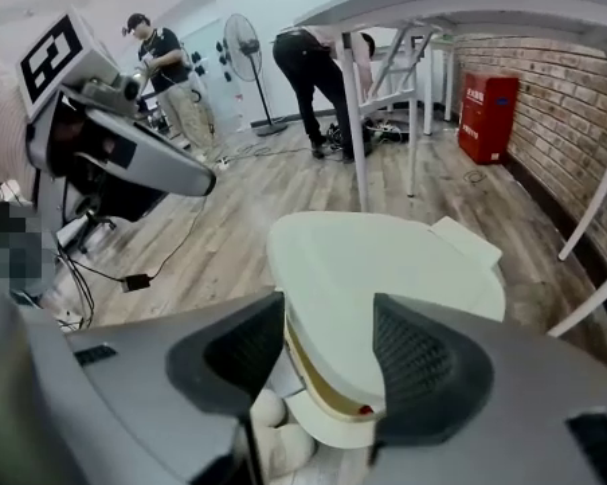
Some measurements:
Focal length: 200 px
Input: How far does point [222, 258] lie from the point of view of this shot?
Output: Approximately 0.93m.
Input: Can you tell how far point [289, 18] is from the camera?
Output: Approximately 1.42m.
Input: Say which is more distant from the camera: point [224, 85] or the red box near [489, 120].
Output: Point [224, 85].
